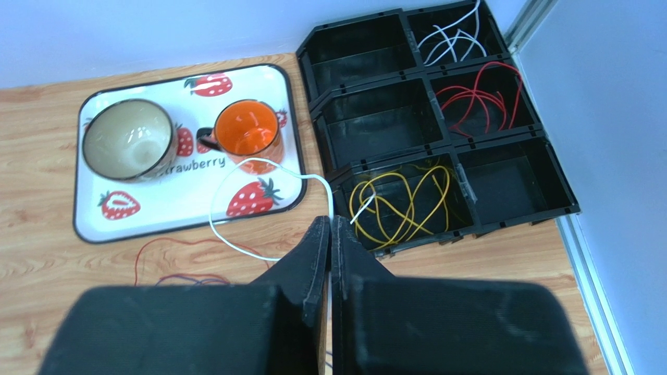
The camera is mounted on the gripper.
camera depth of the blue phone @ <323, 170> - blue phone not visible
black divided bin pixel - <443, 140>
